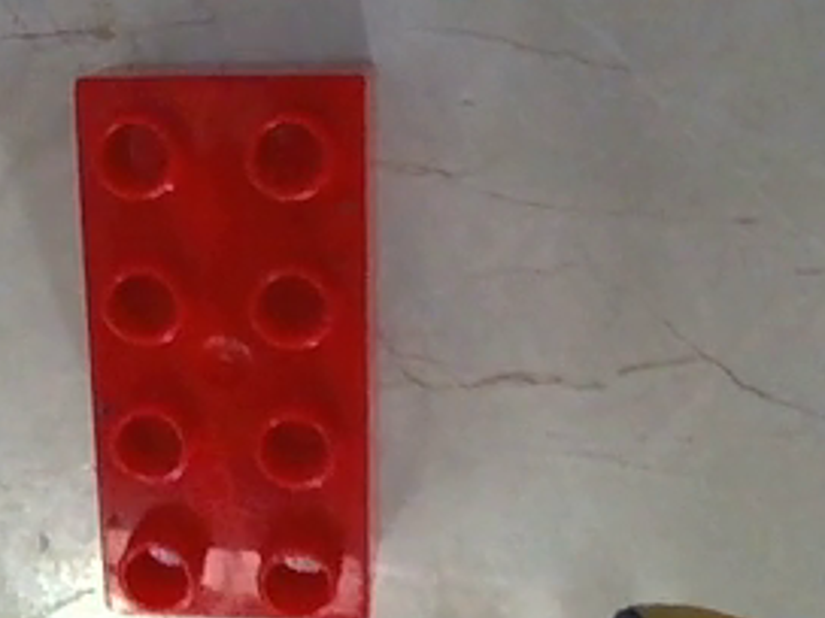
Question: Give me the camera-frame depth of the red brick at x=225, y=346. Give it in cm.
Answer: 13.0 cm

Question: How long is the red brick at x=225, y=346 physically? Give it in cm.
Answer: 6.3 cm

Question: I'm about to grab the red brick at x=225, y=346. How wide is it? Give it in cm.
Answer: 3.1 cm

